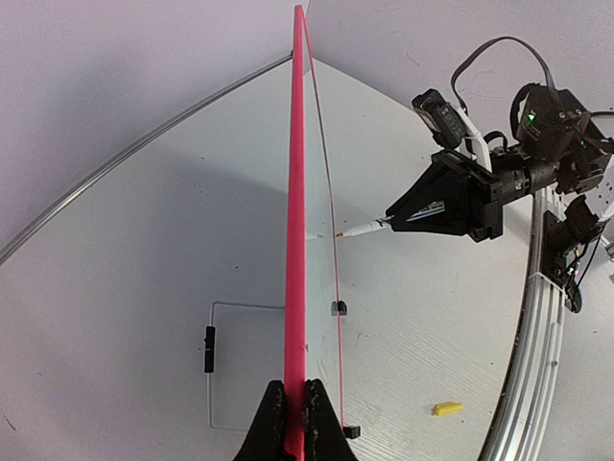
Question: Checking: how far is the yellow cap at (x=453, y=407) from my camera right now? Round it.
Answer: Maybe 36 cm.

Question: How far should you strafe to line up with the yellow cap at (x=453, y=407)? Round it.
Answer: Just about 21 cm to the right.

Question: Teleop check: in the wrist view, should I jog up or down to line up with the yellow cap at (x=453, y=407), and how far? Round it.
Answer: I'd say 29 cm down.

